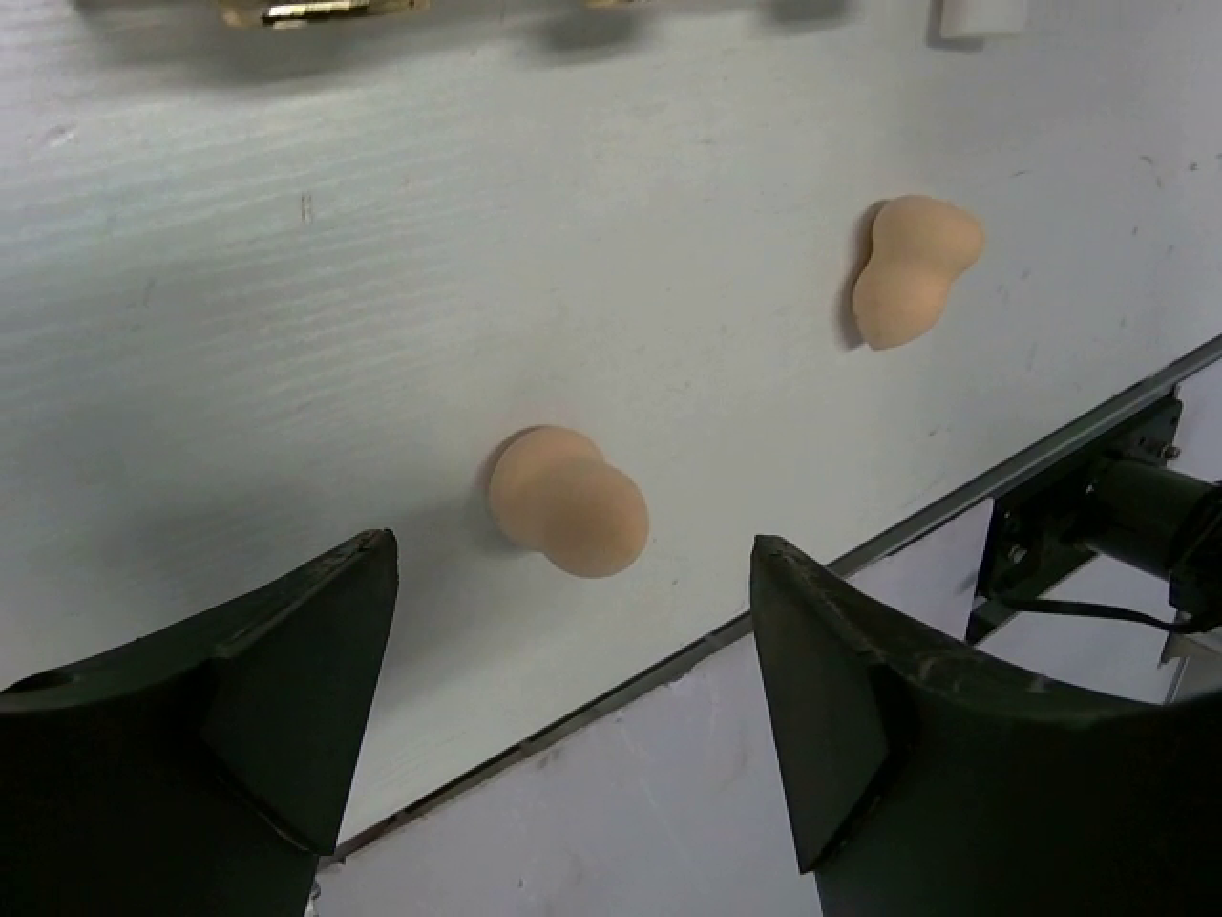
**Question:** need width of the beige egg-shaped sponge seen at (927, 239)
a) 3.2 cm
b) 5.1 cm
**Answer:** a) 3.2 cm

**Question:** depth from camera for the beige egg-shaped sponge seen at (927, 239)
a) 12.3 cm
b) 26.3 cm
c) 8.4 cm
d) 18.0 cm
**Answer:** b) 26.3 cm

